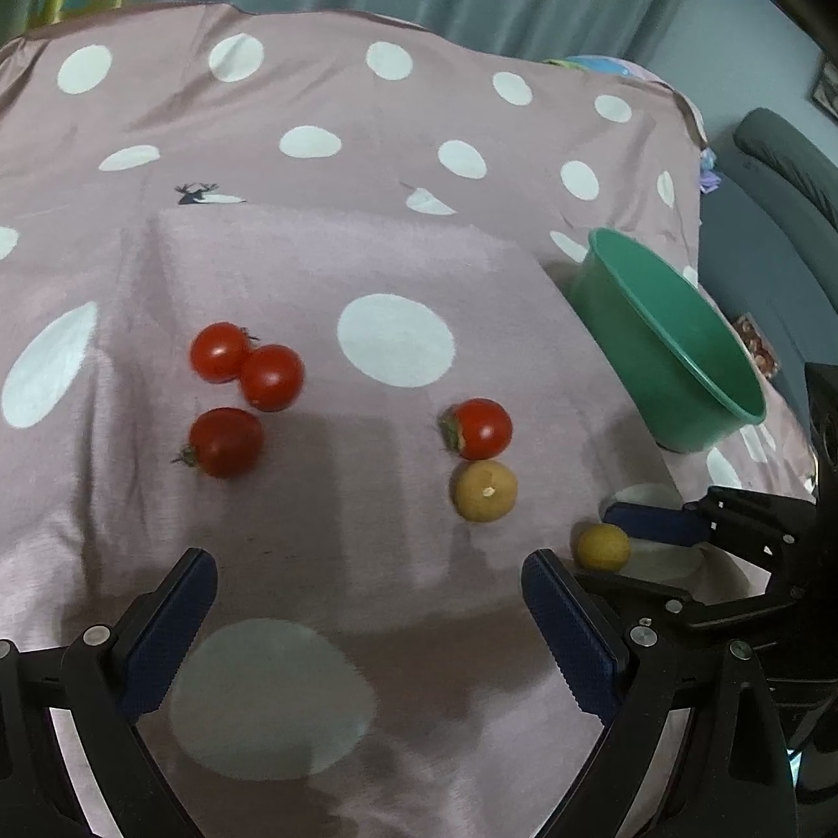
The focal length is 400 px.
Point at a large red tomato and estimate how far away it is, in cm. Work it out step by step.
Pixel: (271, 382)
Opposite edges: (244, 363), (299, 393)
Size in the image = √((299 - 244)² + (393 - 363)²) = 63 px
Physical size ≈ 2.7 cm
Depth = focal length × physical size / size in the image = 400 × 2.7 / 63 = 17.1 cm
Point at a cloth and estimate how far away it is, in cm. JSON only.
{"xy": [381, 597], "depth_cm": 14.4}
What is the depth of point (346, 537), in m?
0.154
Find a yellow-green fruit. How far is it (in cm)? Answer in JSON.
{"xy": [604, 548], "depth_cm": 15.7}
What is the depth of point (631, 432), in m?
0.194
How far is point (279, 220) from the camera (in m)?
0.219
